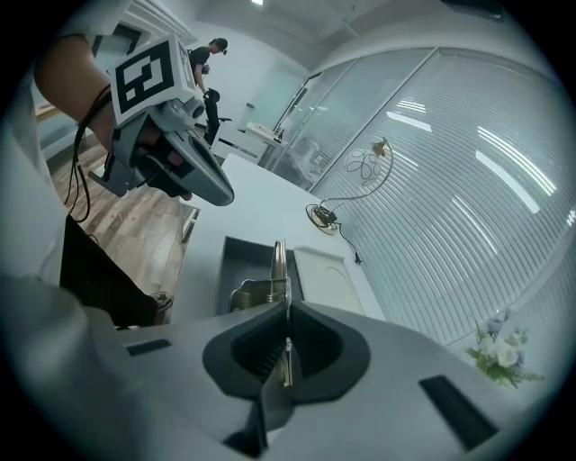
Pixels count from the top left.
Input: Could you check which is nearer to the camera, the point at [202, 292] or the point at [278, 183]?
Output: point at [202, 292]
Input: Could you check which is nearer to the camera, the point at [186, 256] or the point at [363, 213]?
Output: point at [186, 256]
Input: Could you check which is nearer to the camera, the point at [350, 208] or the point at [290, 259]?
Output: point at [290, 259]
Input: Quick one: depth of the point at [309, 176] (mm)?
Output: 1122
